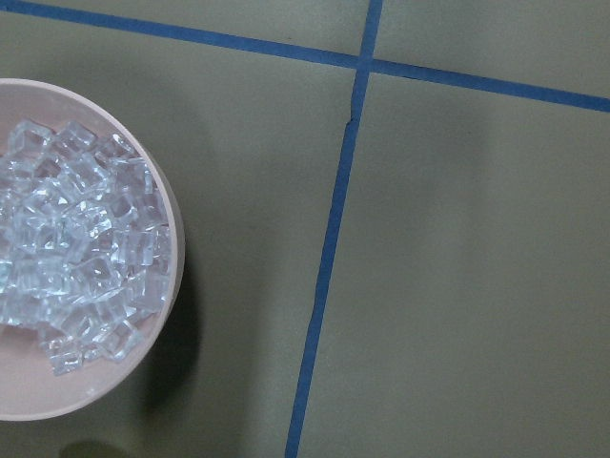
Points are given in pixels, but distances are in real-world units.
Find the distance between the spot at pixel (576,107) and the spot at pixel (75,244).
0.377 m
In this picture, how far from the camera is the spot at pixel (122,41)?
0.348 m
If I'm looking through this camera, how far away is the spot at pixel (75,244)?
0.298 m
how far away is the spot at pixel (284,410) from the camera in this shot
0.352 m
